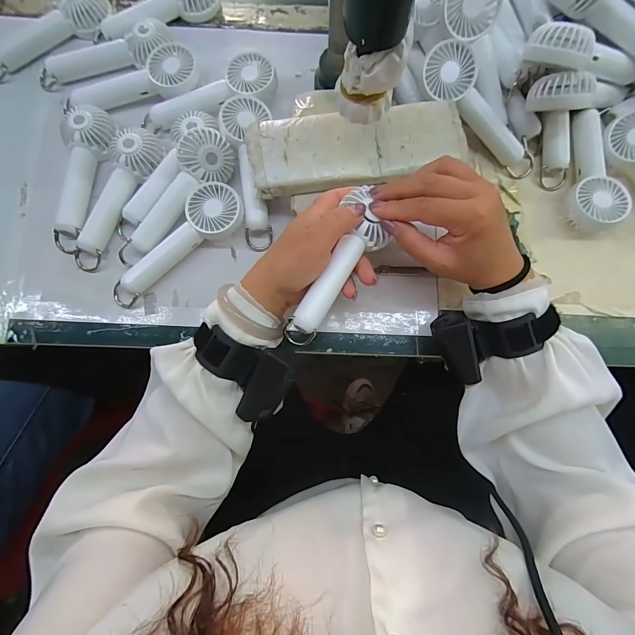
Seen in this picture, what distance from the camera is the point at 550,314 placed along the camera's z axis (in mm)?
298

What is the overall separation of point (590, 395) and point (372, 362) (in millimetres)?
708

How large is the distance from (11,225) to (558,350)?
0.566 meters

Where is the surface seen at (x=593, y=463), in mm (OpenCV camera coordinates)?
(237, 125, 284)

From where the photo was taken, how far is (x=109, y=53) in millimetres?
388

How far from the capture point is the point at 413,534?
0.242m

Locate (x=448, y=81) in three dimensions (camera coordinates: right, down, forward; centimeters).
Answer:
(13.8, -24.8, 34.8)

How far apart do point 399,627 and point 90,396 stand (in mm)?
678

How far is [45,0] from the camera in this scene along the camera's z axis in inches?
17.03

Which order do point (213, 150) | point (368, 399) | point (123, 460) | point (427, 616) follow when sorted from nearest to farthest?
point (427, 616) < point (123, 460) < point (213, 150) < point (368, 399)

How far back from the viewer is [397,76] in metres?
0.237

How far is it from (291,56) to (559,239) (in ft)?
1.272

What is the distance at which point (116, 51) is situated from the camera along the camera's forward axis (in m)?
0.387

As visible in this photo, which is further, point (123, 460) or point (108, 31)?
point (108, 31)

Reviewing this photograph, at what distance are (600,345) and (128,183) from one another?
540 millimetres

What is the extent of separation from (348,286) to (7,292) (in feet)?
1.185

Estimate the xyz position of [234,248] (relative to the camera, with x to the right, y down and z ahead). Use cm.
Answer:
(-9.2, -7.6, 36.6)

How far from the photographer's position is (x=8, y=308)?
34.9 centimetres

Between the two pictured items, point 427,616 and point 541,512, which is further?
point 541,512

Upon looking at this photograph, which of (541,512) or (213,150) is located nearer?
(541,512)

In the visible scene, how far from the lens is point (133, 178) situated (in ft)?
1.193

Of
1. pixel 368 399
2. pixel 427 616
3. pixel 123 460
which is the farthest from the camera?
pixel 368 399

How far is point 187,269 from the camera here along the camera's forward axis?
358 millimetres
